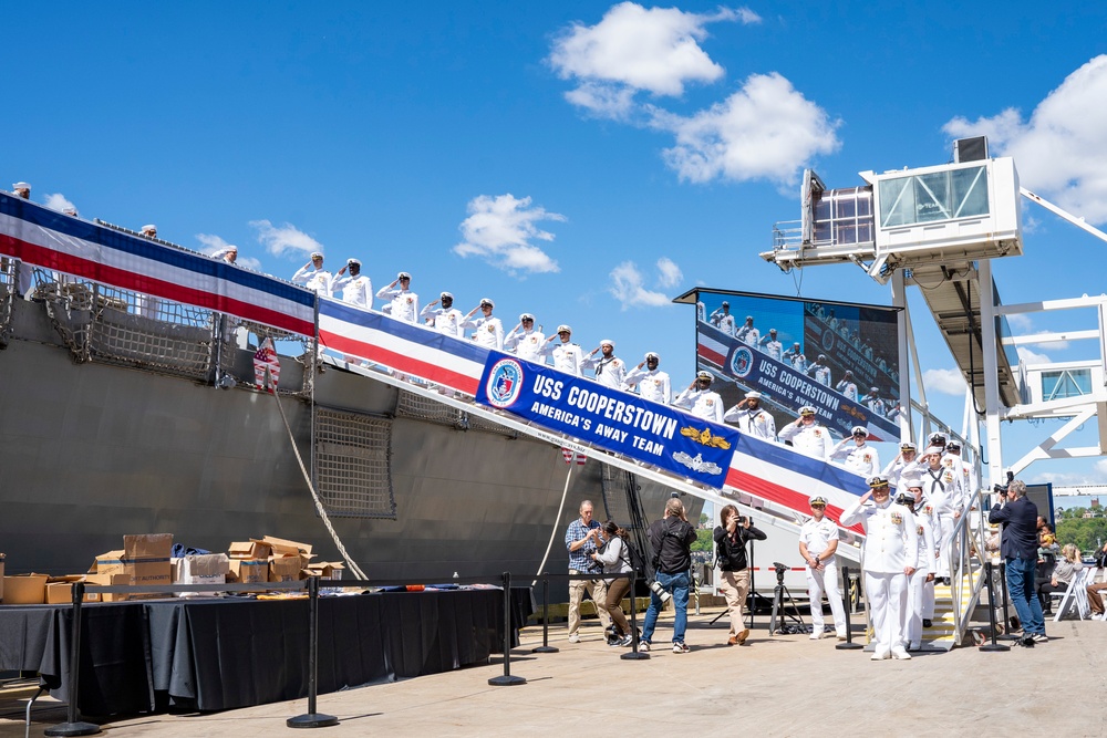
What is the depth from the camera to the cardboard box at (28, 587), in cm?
814.8
